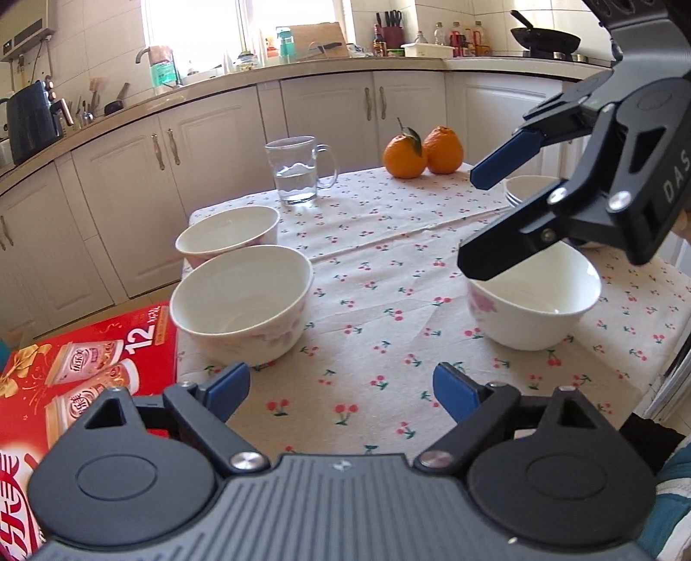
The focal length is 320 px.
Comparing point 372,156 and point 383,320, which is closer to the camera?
point 383,320

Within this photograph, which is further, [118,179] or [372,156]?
[372,156]

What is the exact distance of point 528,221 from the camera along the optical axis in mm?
105

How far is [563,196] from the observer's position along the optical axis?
0.284 feet

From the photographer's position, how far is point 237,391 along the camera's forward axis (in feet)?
0.399

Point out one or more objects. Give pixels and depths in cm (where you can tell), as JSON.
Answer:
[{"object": "glass mug", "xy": [298, 173]}, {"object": "red gift box", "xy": [87, 371], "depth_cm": 26.4}, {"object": "cherry-print tablecloth", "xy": [389, 328], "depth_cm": 24.7}]

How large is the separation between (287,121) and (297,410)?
1.159m

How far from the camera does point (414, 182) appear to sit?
536 millimetres

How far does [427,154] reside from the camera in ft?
1.805

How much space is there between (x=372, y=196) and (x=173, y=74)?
4.413 ft

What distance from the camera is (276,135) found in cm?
110.2

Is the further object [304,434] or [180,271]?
[180,271]

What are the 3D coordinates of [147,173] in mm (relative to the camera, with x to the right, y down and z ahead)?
(-714, -430, 974)

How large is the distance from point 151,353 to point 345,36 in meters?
1.845

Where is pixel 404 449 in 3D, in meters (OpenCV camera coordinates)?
(0.035, 0.090, 0.163)

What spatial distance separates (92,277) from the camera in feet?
3.459

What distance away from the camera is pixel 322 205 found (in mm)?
478

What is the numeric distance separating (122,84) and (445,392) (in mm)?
1784
